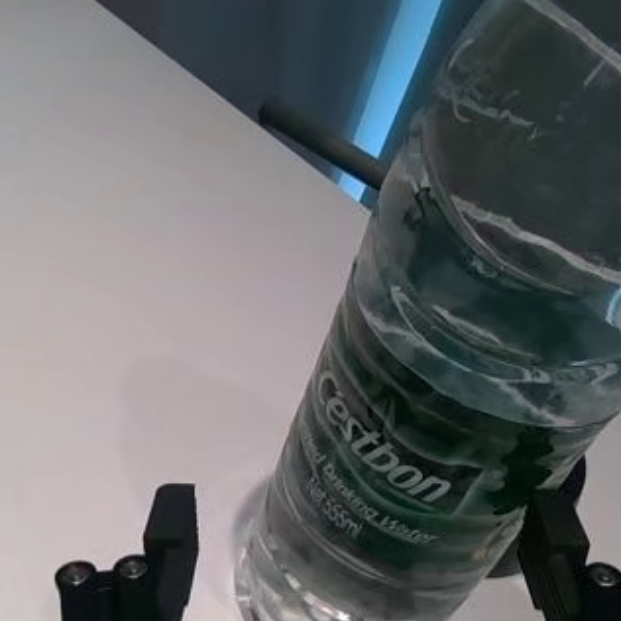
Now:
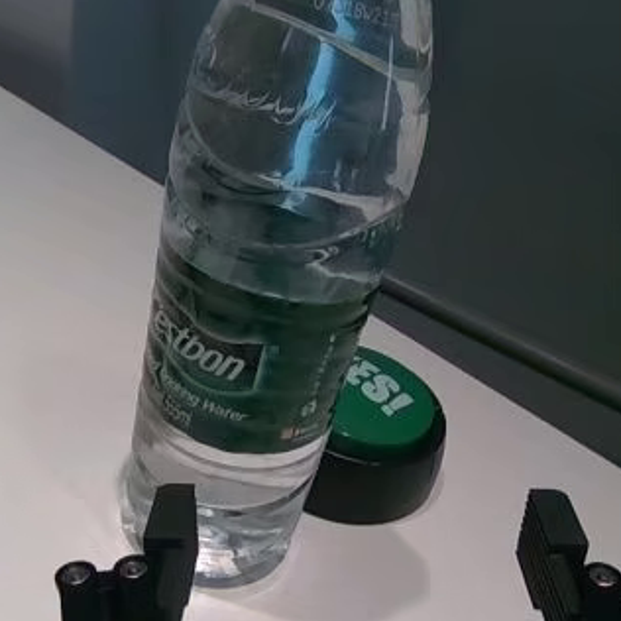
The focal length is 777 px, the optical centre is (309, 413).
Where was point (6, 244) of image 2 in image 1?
[93, 194]
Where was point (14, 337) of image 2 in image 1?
[98, 311]
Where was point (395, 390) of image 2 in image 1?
hidden
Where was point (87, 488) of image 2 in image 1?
hidden
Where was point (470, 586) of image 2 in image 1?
out of view
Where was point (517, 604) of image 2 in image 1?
out of view
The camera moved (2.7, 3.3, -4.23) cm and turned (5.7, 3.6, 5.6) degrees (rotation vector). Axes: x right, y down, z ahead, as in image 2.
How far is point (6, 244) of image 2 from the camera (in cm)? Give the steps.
In image 1: (93, 194)
Lens distortion: small
Corrected for the turn = (93, 194) rotated by (-5.7, -3.6, -5.6) degrees = (28, 296)
Parallax in y = 296 − 244 = 52 px
Pixels from centre = 296 − 413 = -117 px
Depth = (focal length × move down − pixels from centre × move ahead) / parallax = (777 × 3.3 − (-117) × (-4.23)) / 52 = (2564.1 − 494.91) / 52 = 2069.19 / 52 = 39.8 cm
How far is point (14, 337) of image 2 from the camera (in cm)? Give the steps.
In image 1: (98, 311)
Lens distortion: small
Corrected for the turn = (98, 311) rotated by (-5.7, -3.6, -5.6) degrees = (41, 411)
Parallax in y = 411 − 337 = 74 px
Pixels from centre = 411 − 413 = -2 px
Depth = (focal length × move down − pixels from centre × move ahead) / parallax = (777 × 3.3 − (-2) × (-4.23)) / 74 = (2564.1 − 8.46) / 74 = 2555.64 / 74 = 34.5 cm
